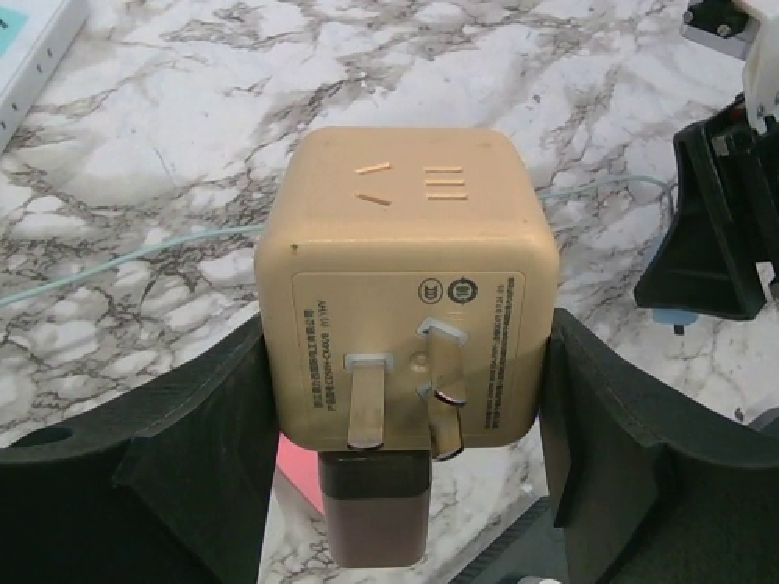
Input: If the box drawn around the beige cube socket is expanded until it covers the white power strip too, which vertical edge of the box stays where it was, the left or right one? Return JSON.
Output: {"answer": "right"}
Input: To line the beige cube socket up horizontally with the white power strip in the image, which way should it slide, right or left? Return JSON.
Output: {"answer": "left"}
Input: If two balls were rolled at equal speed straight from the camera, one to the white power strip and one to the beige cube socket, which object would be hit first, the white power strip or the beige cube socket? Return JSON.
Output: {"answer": "the beige cube socket"}
